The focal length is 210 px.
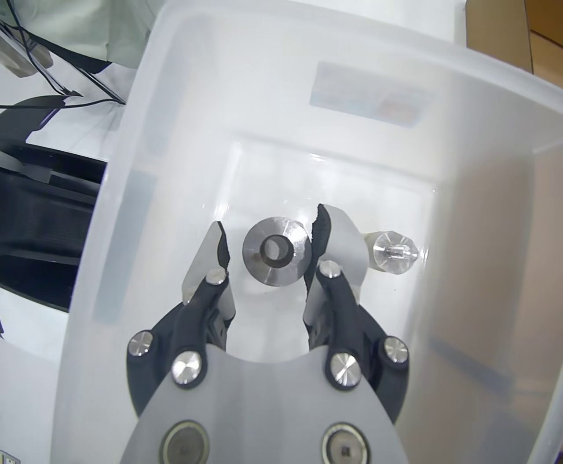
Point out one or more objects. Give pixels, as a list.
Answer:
- clear plastic bin (282, 132)
- silver metal ring (276, 251)

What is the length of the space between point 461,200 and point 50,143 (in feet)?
2.211

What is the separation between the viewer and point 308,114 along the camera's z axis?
0.406 ft

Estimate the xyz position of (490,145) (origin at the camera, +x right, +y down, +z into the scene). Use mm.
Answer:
(117, -43, 106)

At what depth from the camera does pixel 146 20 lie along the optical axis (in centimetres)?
26.5

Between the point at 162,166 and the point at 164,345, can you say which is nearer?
the point at 164,345

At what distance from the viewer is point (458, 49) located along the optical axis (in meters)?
0.070

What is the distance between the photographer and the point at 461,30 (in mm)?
173

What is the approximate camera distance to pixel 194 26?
77 millimetres

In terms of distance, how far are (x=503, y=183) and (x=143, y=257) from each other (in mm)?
201

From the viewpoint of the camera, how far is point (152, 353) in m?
0.064

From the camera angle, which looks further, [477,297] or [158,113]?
[477,297]

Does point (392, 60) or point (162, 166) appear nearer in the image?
point (392, 60)

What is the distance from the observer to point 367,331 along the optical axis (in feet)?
0.236

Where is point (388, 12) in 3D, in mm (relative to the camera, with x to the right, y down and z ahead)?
(104, -196, 177)

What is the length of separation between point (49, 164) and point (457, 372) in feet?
2.395

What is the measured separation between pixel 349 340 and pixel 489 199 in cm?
13.1

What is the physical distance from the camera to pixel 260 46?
8.6cm
